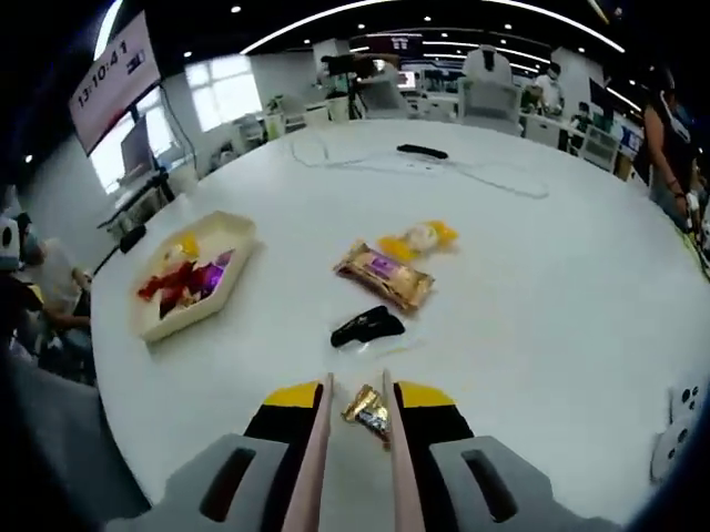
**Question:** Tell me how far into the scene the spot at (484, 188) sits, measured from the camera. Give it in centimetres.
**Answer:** 31.2 centimetres.

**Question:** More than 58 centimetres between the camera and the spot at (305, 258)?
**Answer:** No.

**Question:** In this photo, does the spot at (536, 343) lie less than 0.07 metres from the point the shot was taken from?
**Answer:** No.

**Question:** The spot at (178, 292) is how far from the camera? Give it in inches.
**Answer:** 8.1 inches.

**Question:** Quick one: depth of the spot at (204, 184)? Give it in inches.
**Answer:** 22.4 inches.

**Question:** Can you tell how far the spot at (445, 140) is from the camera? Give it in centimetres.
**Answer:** 52.9 centimetres.

